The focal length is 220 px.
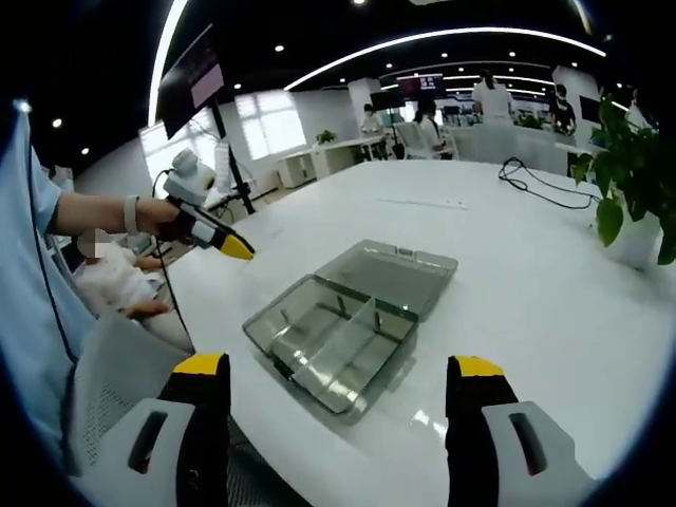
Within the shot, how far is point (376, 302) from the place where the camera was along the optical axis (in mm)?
230

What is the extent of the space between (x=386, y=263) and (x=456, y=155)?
5.991 feet

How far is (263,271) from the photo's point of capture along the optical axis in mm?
425

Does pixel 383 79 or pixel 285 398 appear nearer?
pixel 285 398

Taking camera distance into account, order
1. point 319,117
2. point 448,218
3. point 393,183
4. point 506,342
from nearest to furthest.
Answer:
point 506,342 → point 448,218 → point 393,183 → point 319,117

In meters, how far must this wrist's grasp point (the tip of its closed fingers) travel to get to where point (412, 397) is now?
0.10

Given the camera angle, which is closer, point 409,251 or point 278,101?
point 409,251

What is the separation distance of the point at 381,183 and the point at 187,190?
0.66m

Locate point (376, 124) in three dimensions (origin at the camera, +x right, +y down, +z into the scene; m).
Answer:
(0.706, -2.522, 3.605)

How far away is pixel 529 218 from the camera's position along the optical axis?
35.3cm

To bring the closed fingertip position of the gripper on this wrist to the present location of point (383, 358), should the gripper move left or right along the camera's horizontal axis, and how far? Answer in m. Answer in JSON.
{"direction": "right", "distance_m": 0.042}

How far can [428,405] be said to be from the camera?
0.512 ft

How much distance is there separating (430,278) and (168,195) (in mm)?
389

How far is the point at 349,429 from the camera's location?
0.509 feet

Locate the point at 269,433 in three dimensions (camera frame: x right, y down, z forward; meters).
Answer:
(-0.067, 0.169, 0.160)

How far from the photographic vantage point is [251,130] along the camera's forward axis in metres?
4.26

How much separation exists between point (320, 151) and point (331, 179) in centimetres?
300.1

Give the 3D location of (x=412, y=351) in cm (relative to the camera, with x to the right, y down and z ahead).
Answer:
(7.7, 9.7, 21.1)

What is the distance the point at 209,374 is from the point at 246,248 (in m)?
0.25

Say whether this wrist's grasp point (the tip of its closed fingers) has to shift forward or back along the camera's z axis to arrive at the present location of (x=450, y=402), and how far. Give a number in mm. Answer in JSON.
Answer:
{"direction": "back", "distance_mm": 49}

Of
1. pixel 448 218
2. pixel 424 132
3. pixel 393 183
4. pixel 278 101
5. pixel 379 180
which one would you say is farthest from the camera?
pixel 278 101

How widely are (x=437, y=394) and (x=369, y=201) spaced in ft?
1.81

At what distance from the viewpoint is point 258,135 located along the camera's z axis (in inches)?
172.62

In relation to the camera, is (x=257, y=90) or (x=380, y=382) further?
(x=257, y=90)

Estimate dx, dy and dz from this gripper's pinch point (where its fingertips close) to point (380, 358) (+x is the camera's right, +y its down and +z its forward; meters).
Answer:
(0.039, 0.041, 0.086)

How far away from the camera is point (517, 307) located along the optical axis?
0.672 feet

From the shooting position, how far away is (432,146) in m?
1.80
